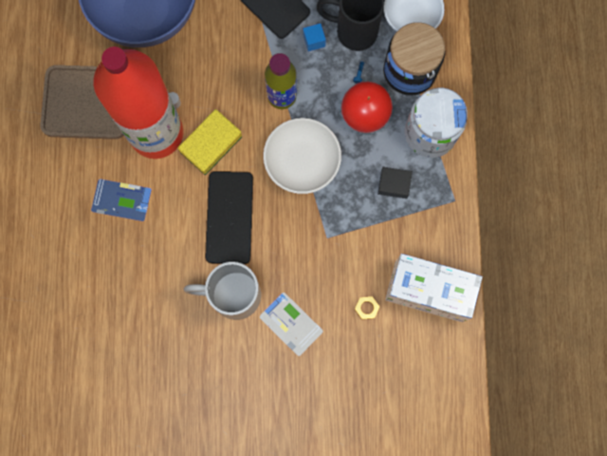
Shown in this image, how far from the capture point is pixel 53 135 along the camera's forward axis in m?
1.344

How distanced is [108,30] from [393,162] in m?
0.499

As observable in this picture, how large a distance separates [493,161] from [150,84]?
1.344m

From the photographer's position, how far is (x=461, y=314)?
1.227 m

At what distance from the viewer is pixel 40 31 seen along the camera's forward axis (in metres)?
1.387

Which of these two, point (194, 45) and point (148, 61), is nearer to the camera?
point (148, 61)

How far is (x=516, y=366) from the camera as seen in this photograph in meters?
2.158

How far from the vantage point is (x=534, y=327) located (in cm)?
217.6

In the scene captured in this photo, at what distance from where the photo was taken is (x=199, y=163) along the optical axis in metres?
1.318

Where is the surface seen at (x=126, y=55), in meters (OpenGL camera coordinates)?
(-0.225, 0.219, -1.083)

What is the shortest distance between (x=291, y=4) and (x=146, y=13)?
0.237 m

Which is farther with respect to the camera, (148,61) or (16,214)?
(16,214)

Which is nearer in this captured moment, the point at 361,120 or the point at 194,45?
the point at 361,120

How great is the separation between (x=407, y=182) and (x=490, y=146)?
1.018 meters

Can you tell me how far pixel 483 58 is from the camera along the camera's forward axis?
2309 millimetres

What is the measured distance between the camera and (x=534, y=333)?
2173 mm

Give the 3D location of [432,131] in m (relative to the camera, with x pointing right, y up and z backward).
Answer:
(0.188, 0.141, -1.247)
